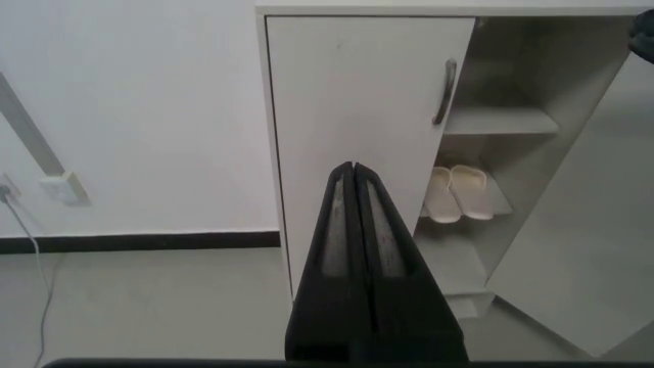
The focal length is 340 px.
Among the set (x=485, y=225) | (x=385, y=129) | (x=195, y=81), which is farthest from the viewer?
(x=485, y=225)

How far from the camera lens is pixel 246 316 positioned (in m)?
0.83

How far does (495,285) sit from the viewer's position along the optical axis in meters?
0.73

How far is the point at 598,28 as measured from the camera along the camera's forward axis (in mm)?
457

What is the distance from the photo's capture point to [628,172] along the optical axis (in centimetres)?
46.6

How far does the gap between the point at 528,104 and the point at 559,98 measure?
59 millimetres

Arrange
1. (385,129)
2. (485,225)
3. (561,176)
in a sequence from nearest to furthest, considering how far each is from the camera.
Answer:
(385,129) → (561,176) → (485,225)

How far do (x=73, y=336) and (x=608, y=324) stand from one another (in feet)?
3.69

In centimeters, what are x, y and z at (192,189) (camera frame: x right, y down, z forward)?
(-32.2, 0.2, 81.5)

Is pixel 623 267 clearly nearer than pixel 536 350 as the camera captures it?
Yes

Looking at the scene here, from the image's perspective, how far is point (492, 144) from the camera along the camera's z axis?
0.74m

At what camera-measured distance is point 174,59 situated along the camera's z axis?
2.010 ft

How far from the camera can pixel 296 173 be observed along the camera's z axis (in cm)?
47.4

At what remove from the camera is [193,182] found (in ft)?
2.63

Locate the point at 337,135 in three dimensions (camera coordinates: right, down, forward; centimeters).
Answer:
(1.6, -6.9, 43.8)

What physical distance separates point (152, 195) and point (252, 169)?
265mm

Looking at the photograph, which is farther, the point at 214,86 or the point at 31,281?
the point at 31,281

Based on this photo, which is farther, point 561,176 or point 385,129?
point 561,176

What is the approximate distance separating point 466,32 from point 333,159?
21.7cm

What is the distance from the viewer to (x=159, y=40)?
589 millimetres

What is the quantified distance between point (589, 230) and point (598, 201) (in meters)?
0.06

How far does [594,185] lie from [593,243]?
111mm

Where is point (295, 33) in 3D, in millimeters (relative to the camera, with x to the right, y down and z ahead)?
(-31, -161, 348)
